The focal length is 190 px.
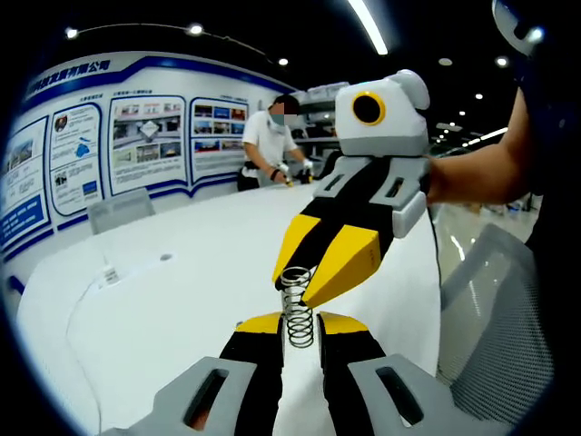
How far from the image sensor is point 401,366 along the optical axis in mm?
46

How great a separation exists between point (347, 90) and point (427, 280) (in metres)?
0.382

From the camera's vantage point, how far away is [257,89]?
251.1cm

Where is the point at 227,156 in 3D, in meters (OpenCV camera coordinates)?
(-0.958, -0.923, 2.451)

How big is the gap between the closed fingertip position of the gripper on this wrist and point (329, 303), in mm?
199

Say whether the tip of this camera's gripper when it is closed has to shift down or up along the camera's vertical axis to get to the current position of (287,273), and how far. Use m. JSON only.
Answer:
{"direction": "up", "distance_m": 0.031}

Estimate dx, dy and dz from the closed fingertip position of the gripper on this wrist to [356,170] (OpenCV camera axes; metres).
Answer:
(0.045, -0.101, 0.030)

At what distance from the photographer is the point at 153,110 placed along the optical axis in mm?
1398

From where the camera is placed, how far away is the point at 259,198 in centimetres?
109.9

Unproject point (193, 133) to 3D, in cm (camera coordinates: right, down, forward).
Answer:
(-125.2, -108.8, 193.2)

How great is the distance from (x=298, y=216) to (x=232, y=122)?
2.794 metres

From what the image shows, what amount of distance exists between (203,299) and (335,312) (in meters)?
0.226

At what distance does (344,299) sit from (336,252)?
9.79 inches

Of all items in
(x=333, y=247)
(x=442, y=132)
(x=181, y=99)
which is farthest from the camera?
(x=442, y=132)

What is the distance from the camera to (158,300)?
0.888 ft

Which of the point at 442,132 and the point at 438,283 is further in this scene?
the point at 442,132

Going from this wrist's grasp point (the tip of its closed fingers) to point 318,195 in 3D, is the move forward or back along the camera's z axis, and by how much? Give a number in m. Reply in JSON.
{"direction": "forward", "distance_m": 0.023}

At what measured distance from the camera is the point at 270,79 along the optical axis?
263.1 cm

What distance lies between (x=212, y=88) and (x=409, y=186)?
2774 millimetres

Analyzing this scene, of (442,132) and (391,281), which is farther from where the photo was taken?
(442,132)

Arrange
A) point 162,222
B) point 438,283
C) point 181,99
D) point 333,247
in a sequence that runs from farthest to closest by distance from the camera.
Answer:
point 181,99
point 162,222
point 438,283
point 333,247

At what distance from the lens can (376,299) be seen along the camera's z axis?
0.965 ft

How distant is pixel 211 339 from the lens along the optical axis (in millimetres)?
215

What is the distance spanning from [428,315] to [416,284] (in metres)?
0.090

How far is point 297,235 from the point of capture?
0.115 m

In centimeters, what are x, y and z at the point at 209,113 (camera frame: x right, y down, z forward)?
(-112.4, -142.0, 201.0)
